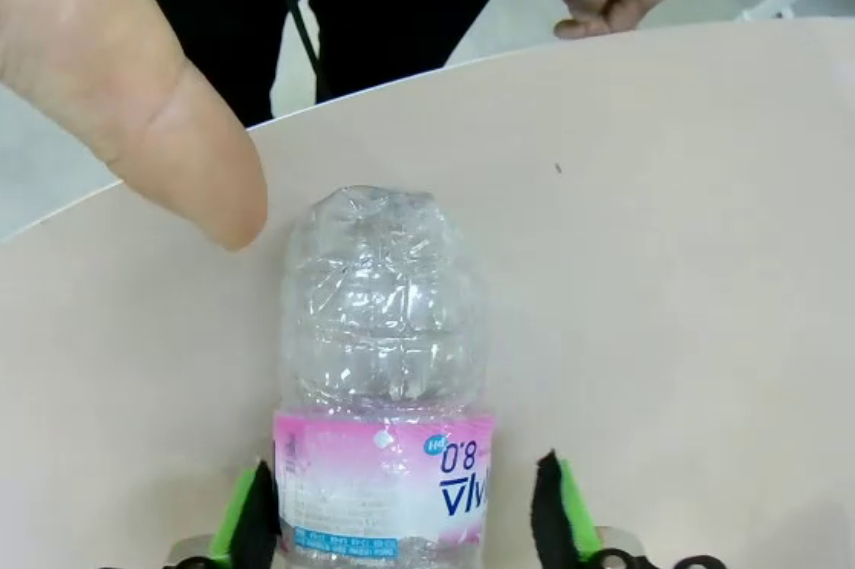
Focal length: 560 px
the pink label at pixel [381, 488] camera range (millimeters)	121
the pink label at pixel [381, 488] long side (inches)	2.0
